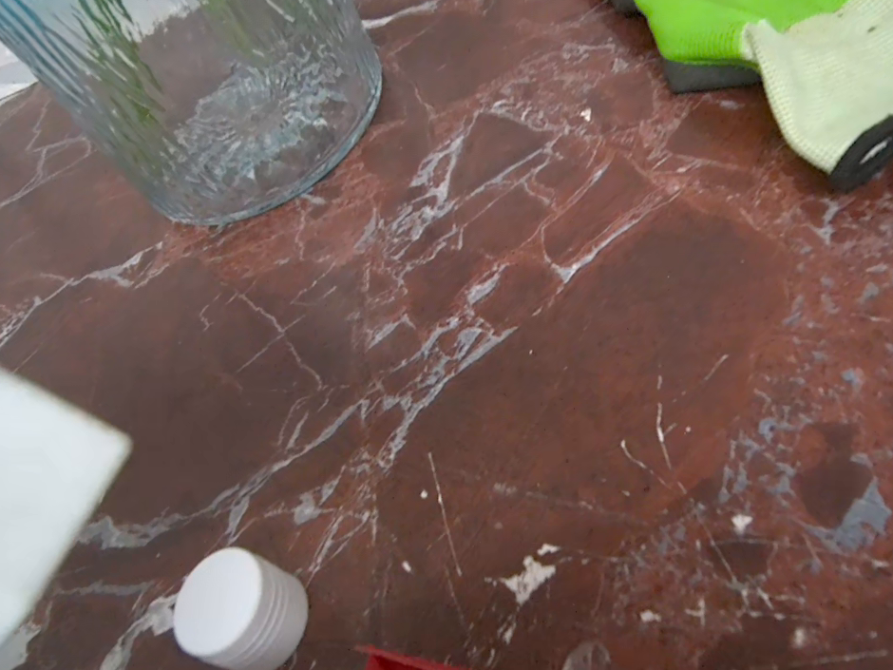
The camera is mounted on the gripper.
[request] What's the depth to the white cap at 238,608, in millimetres?
[reply] 150 mm
[request] Is the white cap at 238,608's width bigger than 20 mm? Reply YES or NO.
[reply] YES
